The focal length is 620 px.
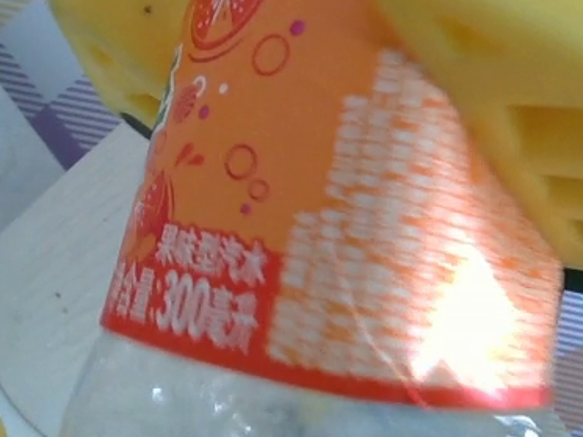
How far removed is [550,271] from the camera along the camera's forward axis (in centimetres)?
7.0

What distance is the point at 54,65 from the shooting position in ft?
2.12

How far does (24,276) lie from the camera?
40.4cm

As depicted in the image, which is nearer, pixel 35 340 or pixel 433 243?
pixel 433 243

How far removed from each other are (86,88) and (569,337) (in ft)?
1.80

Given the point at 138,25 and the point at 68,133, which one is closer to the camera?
the point at 138,25

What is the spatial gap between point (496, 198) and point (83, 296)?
1.149 ft

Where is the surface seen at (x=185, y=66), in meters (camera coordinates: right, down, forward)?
(-0.012, -0.017, 0.069)

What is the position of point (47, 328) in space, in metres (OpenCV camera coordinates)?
(-0.153, 0.069, 0.390)

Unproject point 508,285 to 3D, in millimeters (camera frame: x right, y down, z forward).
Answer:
(23, 7, 65)

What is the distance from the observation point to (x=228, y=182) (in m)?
0.06

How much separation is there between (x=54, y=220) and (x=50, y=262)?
0.03 meters

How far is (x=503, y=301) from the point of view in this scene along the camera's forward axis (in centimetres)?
6.5

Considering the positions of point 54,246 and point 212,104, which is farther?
point 54,246

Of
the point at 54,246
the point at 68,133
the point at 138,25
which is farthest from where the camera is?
the point at 68,133

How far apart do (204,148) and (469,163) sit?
0.088 ft

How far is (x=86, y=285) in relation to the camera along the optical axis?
375 millimetres

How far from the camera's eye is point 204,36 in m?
0.07

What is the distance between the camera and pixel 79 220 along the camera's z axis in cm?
38.5

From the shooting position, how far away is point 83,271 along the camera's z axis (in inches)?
14.82

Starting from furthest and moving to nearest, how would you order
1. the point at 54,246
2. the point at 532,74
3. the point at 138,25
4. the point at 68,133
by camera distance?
the point at 68,133 → the point at 54,246 → the point at 138,25 → the point at 532,74
